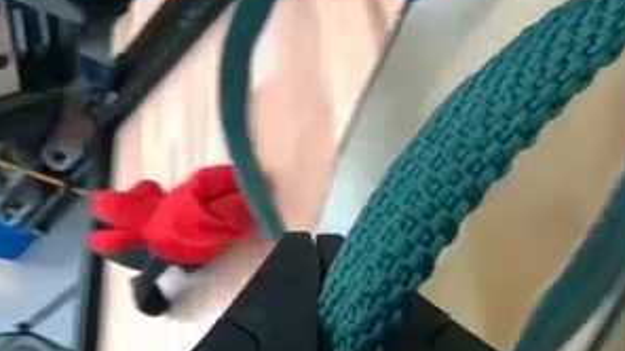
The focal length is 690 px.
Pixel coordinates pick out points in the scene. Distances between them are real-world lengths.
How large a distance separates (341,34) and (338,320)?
0.395 m

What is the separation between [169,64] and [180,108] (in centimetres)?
6.5

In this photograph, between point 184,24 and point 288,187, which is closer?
point 288,187

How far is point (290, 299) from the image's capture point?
0.081 m

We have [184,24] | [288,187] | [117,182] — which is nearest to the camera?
[288,187]

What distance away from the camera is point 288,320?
7.5cm

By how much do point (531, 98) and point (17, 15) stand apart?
174mm

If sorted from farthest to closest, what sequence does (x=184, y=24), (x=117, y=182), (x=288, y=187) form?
(x=117, y=182)
(x=184, y=24)
(x=288, y=187)

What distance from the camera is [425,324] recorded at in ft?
0.247

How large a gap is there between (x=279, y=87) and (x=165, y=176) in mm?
171

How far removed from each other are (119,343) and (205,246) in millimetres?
192

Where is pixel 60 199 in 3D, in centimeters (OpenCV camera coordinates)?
(-129.5, 12.4, 340.8)

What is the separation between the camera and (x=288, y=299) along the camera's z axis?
8.1 centimetres

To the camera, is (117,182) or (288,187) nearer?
(288,187)

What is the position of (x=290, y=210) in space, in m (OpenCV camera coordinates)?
(-0.015, 0.022, 0.445)

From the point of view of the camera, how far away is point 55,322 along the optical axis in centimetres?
315.0

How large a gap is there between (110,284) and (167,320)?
134 mm

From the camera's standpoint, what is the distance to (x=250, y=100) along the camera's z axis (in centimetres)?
52.6

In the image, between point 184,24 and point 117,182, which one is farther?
point 117,182

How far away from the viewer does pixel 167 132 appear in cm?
63.7

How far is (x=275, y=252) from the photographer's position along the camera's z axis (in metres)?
0.099

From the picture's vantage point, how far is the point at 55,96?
22.7 cm

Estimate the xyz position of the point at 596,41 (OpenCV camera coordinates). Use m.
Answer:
(0.033, -0.016, 0.082)
